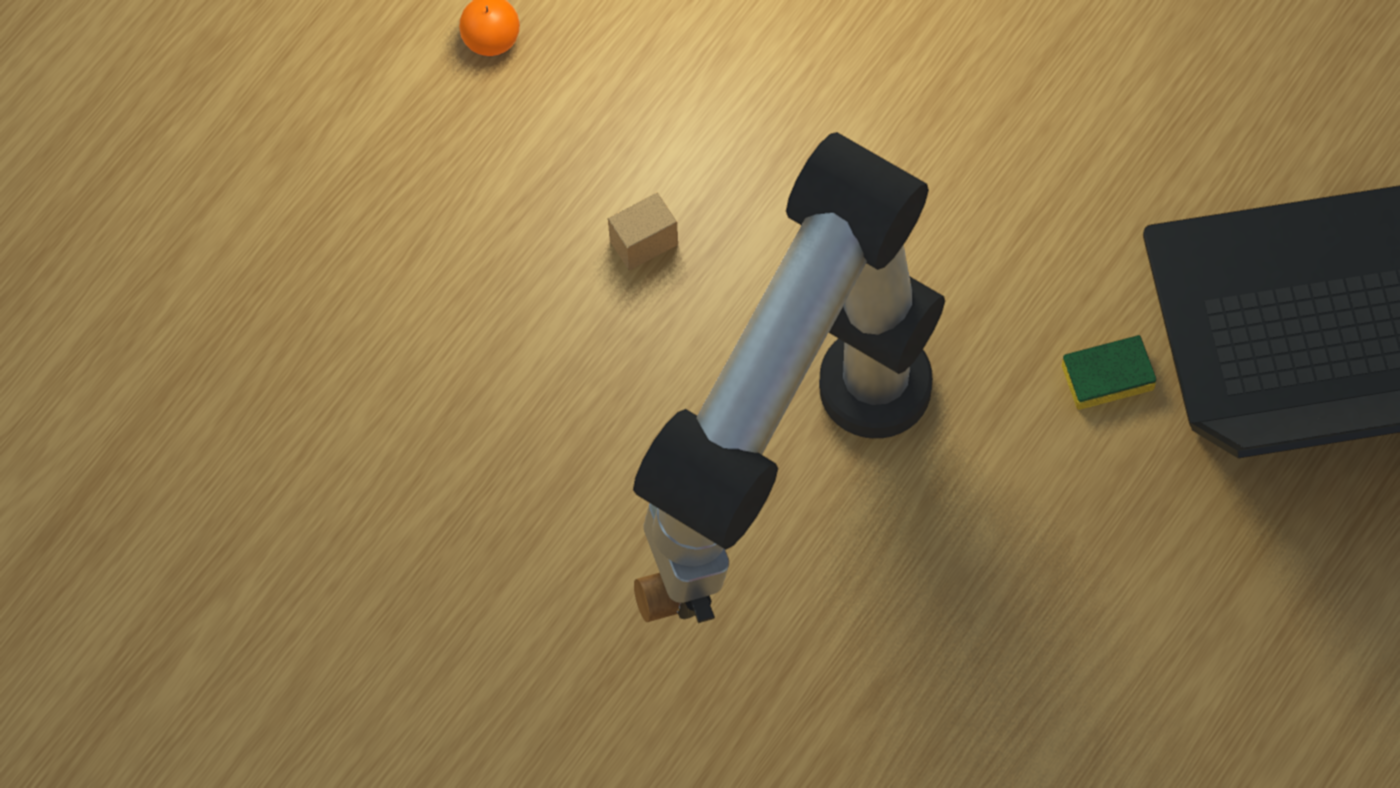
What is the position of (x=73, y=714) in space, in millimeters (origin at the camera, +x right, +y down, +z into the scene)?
(-632, 323, 3505)

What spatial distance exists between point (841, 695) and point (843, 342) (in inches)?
14.90

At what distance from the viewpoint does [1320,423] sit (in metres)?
3.472

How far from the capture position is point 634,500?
3.591 metres

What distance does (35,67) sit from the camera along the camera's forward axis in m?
3.819

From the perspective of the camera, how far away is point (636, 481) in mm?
3095

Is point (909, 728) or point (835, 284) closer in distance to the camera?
point (835, 284)

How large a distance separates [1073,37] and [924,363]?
0.447 metres

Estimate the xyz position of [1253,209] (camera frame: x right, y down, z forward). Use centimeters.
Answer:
(59.0, -19.7, 370.5)

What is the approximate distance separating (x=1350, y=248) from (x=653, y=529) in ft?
3.028

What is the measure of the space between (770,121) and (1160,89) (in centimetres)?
42.6

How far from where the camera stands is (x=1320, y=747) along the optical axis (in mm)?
3466

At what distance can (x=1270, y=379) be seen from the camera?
362.0cm

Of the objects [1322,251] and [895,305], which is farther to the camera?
[1322,251]

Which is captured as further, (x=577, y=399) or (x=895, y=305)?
(x=577, y=399)

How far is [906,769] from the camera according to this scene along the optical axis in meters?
3.465

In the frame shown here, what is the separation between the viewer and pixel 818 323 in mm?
3111
